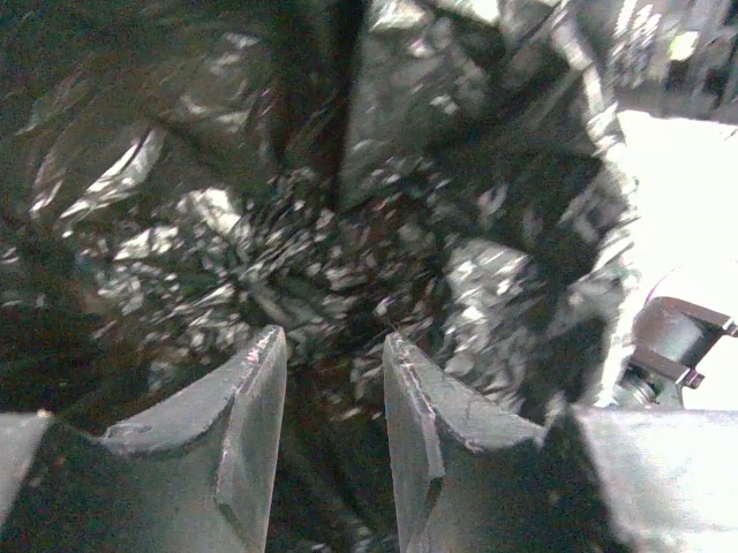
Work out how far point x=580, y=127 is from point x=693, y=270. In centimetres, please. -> approximately 46.0 cm
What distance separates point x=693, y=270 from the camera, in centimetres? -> approximately 55.1 cm
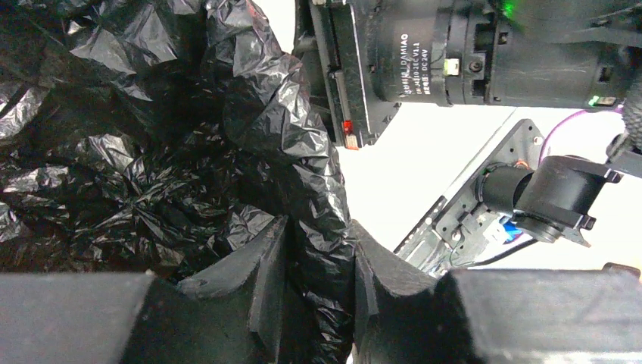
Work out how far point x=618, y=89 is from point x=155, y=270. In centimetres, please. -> approximately 31.5 cm
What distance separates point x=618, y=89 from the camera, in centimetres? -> approximately 12.1 cm
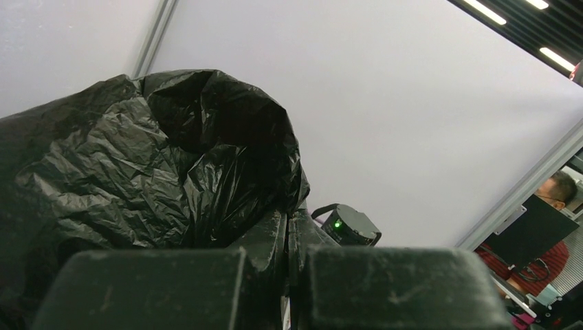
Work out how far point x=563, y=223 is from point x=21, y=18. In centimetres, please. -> approximately 129.6 cm
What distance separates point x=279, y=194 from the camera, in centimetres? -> approximately 13.3 cm
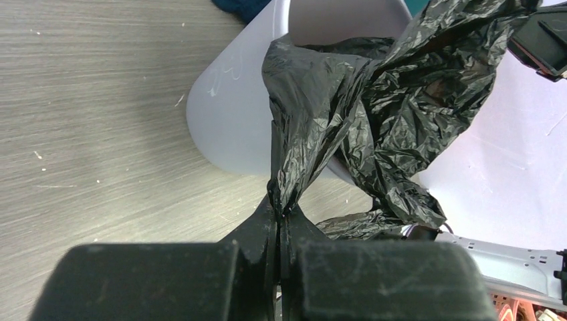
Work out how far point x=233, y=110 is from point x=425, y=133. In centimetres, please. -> approximately 20.2 cm
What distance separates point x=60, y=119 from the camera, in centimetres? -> approximately 34.5 cm
